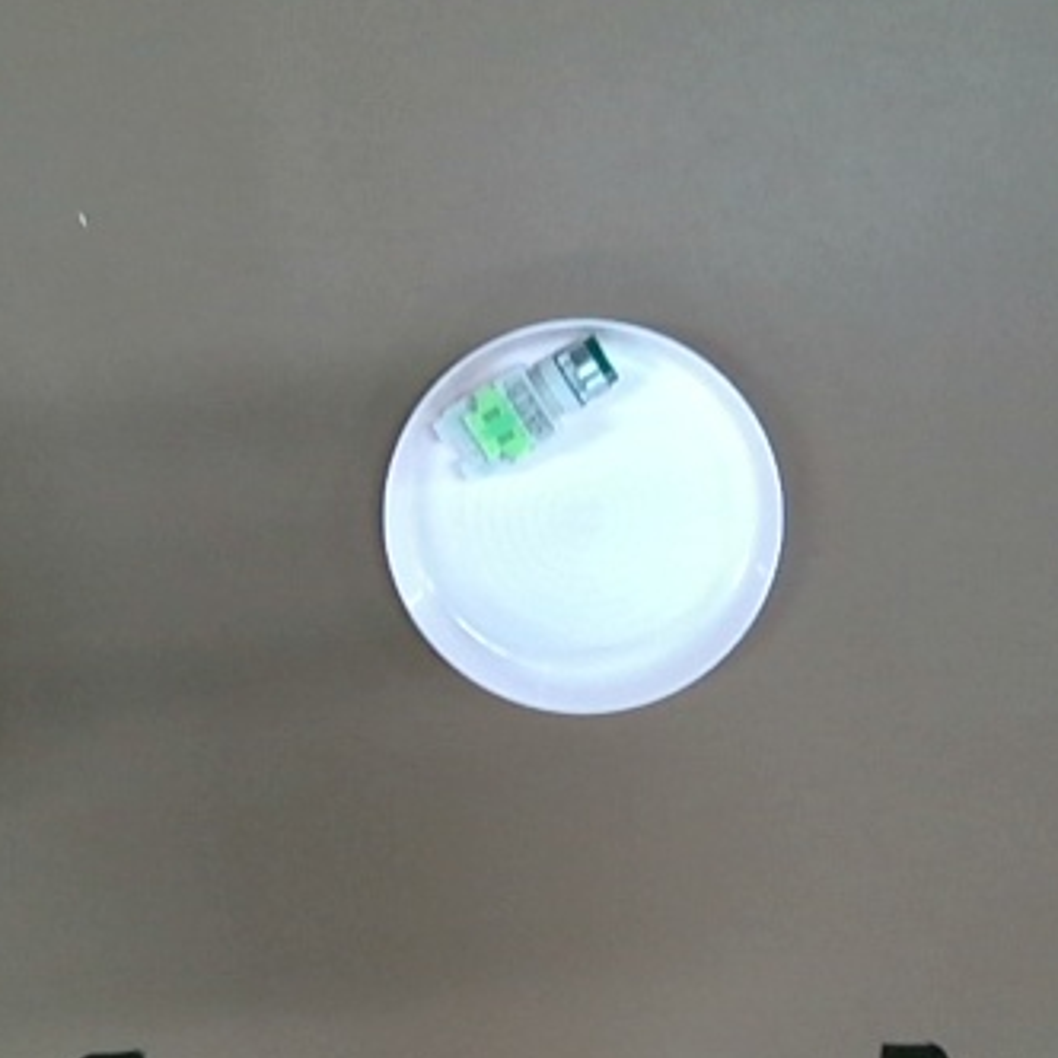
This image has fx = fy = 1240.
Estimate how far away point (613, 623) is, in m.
0.598
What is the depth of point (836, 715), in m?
0.616
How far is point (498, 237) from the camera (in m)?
0.552
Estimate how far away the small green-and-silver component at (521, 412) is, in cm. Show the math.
Real size ≈ 8.0 cm
Endpoints: (454, 446), (614, 366)
Size in the image = sqrt((614 - 454)^2 + (446 - 366)^2) = 179 px
Distance = focal length * real size / size in the image = 1240 * 8.0 / 179 = 55.4 cm
